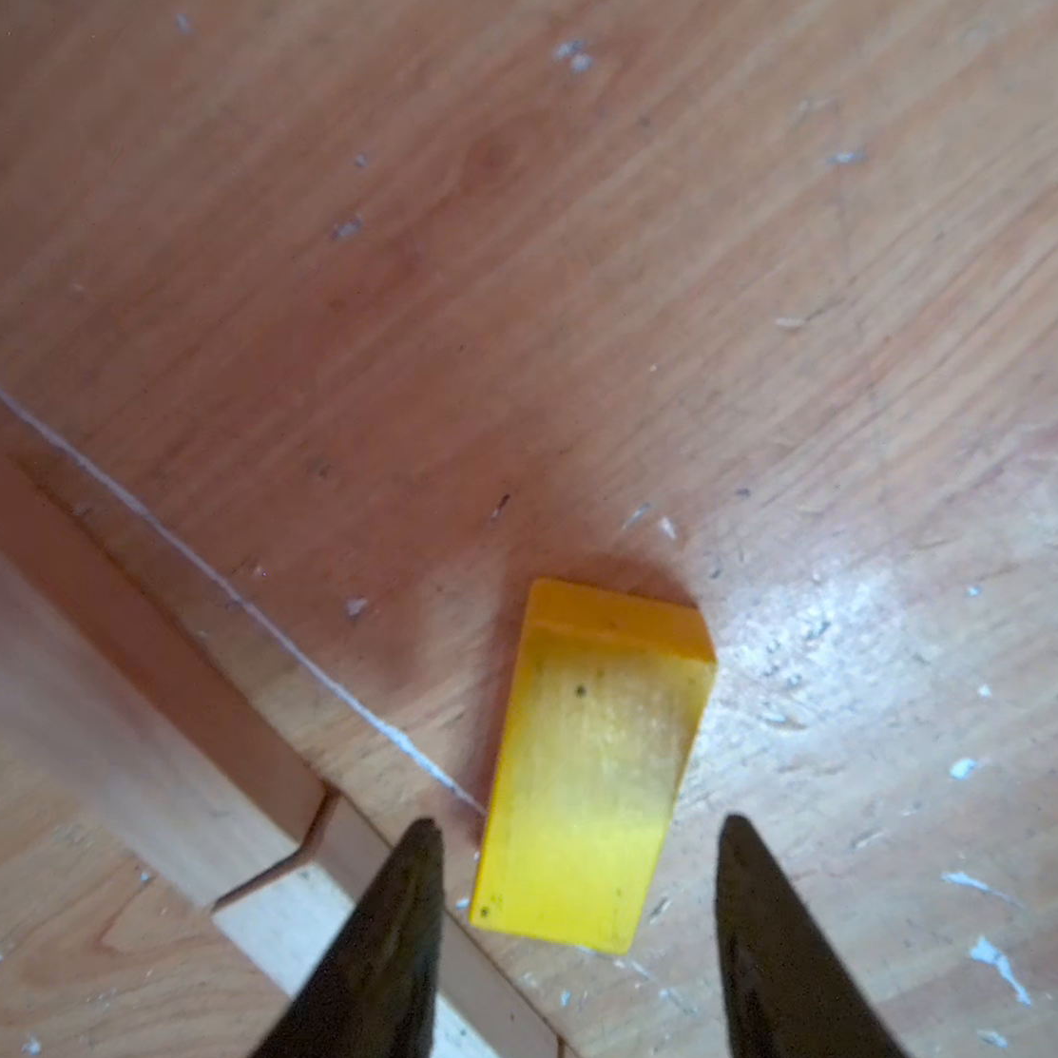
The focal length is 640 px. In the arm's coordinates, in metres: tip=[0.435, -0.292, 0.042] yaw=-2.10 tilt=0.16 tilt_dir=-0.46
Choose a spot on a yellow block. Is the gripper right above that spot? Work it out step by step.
Yellow block: at (594, 768)
Where the gripper would land: (578, 810)
Error right in the picture ≈ 0.003 m
Error up in the picture ≈ 0.007 m
Picture right, in the arm's axes = (cos(yaw), sin(yaw)) = (cos(-2.10), sin(-2.10)) = (-0.505, -0.863)
Picture up, in the arm's axes = (-sin(yaw), cos(yaw)) = (0.863, -0.505)
Move = error right × picture right + error up × picture up = 0.003 × (-0.505, -0.863) + 0.007 × (0.863, -0.505) = (0.005, -0.006) m
New position = tip + move = (0.435, -0.292) + (0.005, -0.006) = (0.440, -0.298) m
Length of the move = √(0.005² + (-0.006)²) = 0.008 m
Lined up (within 0.02 m)? 0.008 < 0.02, so yes
